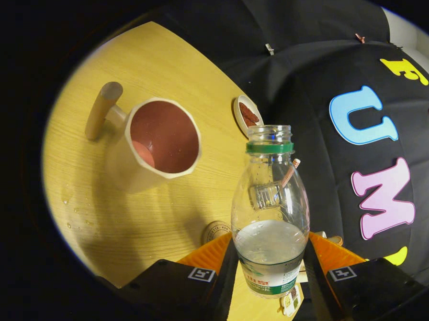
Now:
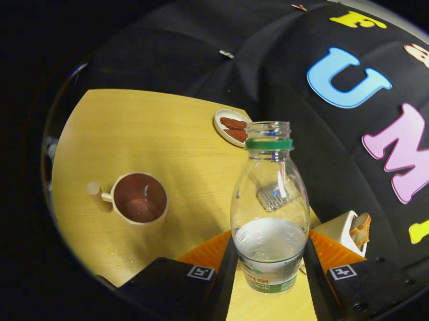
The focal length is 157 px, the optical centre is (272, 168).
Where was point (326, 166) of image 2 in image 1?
[310, 184]
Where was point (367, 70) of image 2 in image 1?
[385, 118]
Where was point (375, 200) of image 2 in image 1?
[341, 230]
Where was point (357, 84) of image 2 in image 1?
[370, 126]
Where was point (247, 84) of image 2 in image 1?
[270, 84]
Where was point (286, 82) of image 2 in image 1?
[310, 99]
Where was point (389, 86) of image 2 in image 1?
[395, 138]
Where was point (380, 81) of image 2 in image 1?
[390, 131]
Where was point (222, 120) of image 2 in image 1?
[240, 104]
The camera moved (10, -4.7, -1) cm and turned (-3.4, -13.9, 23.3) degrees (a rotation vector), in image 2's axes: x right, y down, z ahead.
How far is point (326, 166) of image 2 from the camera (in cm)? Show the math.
In image 1: (310, 184)
Lens distortion: small
Without the rotation = (310, 184) rotated by (3.4, 13.9, -23.3) degrees = (354, 150)
Disparity in x = 354 - 326 = 28 px
Pixels from centre = 354 - 272 = 82 px
Depth = (focal length × move right - pixels from centre × move ahead) / disparity = (157 × 10 - 82 × (-1)) / 28 = (1570 - (-82)) / 28 = 1652 / 28 = 59.0 cm
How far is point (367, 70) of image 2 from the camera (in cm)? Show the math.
In image 1: (385, 118)
Lens distortion: too large to triangulate
Depth ≈ 43.7 cm
